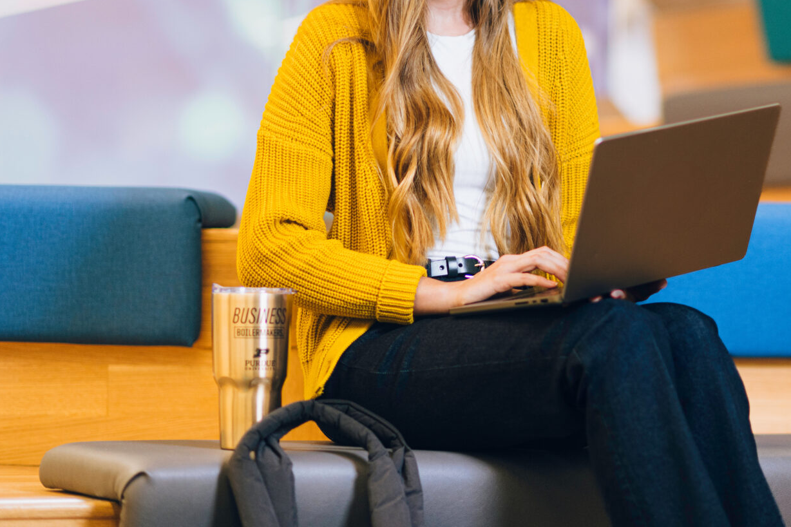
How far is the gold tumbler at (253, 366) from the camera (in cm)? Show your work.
Edges: (242, 286), (233, 449)
True size ≈ 20.5 cm
Size in the image = √((242 − 233)² + (449 − 286)²) = 163 px
Focal length ≈ 2920 px
Distance = focal length × true size ÷ size in the image = 2920 × 20.5 ÷ 163 = 367.2 cm
